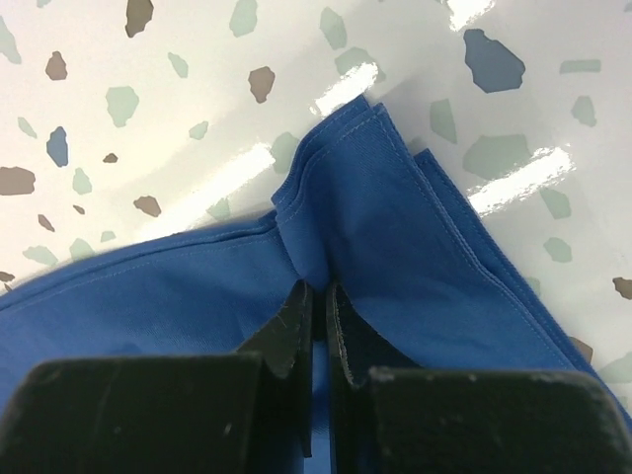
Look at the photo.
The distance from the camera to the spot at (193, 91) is 12.8 centimeters.
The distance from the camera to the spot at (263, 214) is 14.4 centimeters.
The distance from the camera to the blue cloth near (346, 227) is 13.6 centimeters.
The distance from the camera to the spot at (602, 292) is 13.5 centimeters.
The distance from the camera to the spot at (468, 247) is 12.8 centimeters.
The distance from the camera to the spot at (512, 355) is 14.3 centimeters.
